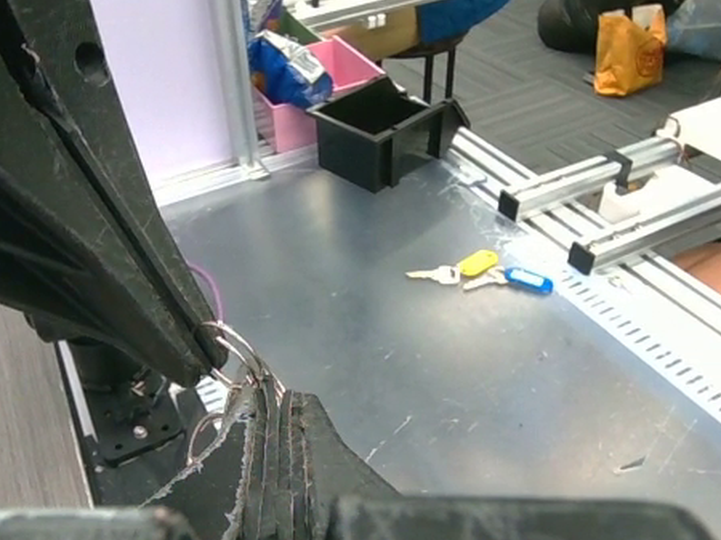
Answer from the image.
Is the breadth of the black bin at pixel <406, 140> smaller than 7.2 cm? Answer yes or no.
no
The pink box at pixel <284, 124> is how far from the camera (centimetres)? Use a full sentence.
From the viewpoint of this photo, the pink box at pixel <284, 124> is 82.5 cm away.
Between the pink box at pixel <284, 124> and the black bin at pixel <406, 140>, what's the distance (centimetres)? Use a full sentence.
The black bin at pixel <406, 140> lies at a distance from the pink box at pixel <284, 124> of about 17.2 cm.
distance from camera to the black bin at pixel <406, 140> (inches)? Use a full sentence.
The distance between the lens and the black bin at pixel <406, 140> is 29.4 in.
